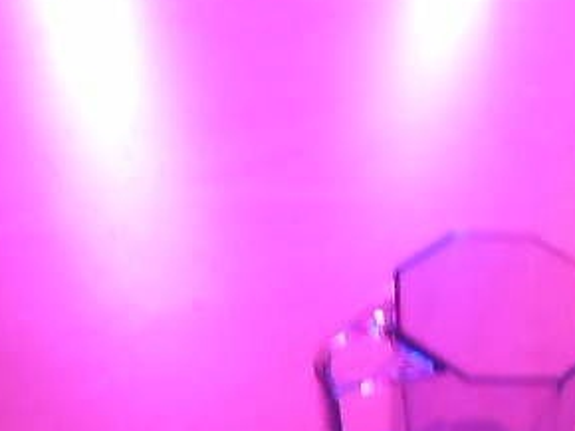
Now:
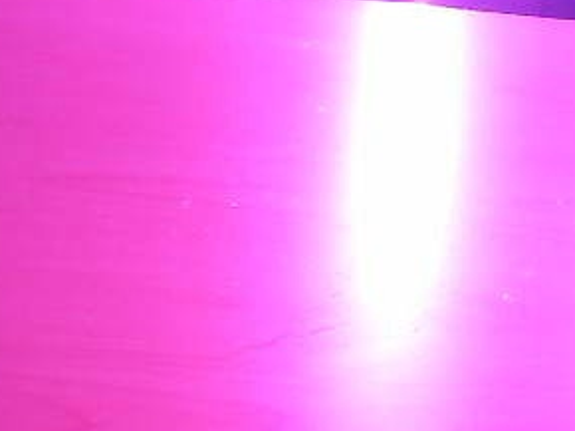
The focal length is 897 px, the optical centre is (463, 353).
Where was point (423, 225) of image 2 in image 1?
[99, 231]
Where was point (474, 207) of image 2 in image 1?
[150, 195]
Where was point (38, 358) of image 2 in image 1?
out of view
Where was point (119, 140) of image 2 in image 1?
out of view
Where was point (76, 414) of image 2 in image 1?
out of view
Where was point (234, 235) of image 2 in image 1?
out of view
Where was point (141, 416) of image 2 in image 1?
out of view
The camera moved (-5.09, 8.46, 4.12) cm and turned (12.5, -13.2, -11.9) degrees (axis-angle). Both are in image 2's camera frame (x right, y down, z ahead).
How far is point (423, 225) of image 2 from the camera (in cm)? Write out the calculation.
Same point in image 1: (99, 231)
Lens distortion: small
With the camera's turn undone = (99, 231) rotated by (-12.5, 13.2, 11.9) degrees = (335, 382)
Shift in y = 382 - 225 = 157 px
Pixels from centre = 382 - 353 = 29 px
Depth = (focal length * move down - pixels from centre * move ahead) / shift = (897 * 8.46 - 29 * 4.12) / 157 = (7588.62 - 119.48) / 157 = 7469.14 / 157 = 47.6 cm
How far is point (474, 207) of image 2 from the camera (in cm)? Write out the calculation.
Same point in image 1: (150, 195)
Lens distortion: small
With the camera's turn undone = (150, 195) rotated by (-12.5, 13.2, 11.9) degrees = (388, 358)
Shift in y = 358 - 207 = 151 px
Pixels from centre = 358 - 353 = 5 px
Depth = (focal length * move down - pixels from centre * move ahead) / shift = (897 * 8.46 - 5 * 4.12) / 151 = (7588.62 - 20.6) / 151 = 7568.02 / 151 = 50.1 cm
